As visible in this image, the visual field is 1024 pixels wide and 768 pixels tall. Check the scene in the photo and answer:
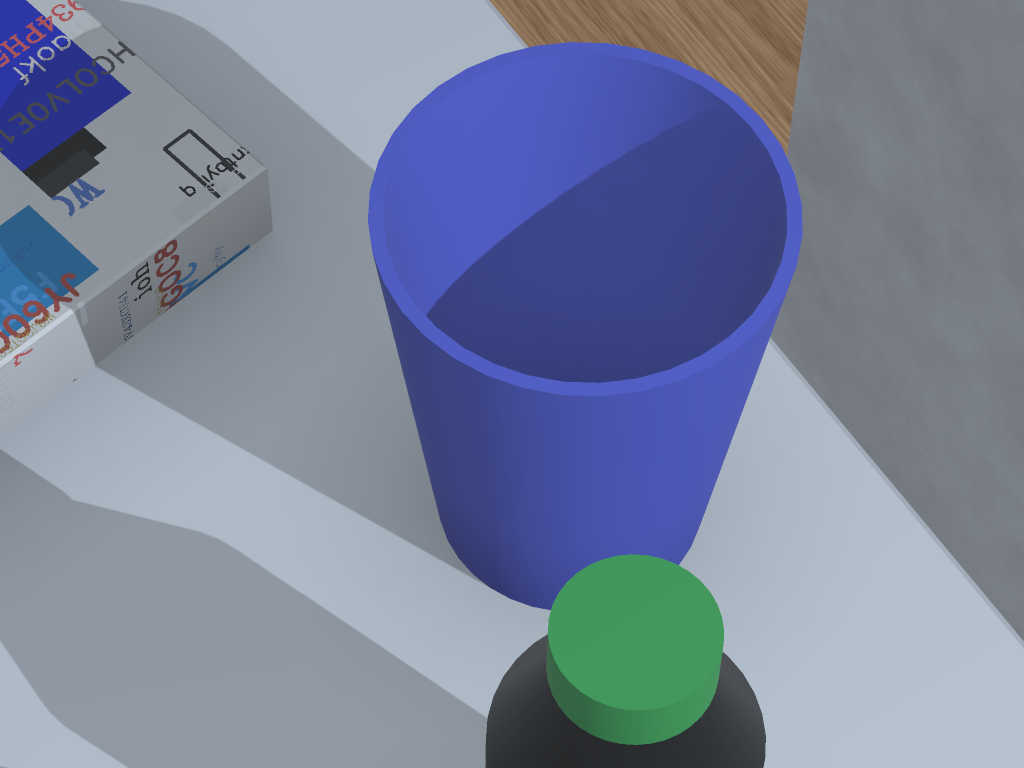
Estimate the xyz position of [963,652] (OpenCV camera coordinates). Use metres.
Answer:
(0.097, 0.058, 0.695)

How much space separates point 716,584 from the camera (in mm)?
703

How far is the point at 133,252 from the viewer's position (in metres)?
0.717

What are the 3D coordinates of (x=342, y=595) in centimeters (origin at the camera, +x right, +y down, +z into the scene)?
(-3.7, 4.6, 70.0)

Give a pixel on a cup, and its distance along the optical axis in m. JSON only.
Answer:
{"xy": [579, 279], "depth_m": 0.698}

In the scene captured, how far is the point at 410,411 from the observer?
726 mm

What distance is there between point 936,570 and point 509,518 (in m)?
0.105

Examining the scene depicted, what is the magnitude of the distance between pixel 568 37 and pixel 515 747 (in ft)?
4.382

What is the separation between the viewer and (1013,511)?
4.823 feet

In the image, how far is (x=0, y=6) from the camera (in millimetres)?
754

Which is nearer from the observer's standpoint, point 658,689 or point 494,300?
point 658,689

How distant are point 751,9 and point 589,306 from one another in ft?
3.969

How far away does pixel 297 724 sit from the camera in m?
0.683

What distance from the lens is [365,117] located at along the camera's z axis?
2.529 ft

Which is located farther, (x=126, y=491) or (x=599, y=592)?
(x=126, y=491)

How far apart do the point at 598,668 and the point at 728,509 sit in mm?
175

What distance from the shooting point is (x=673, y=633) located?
546mm

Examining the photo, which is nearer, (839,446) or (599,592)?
(599,592)
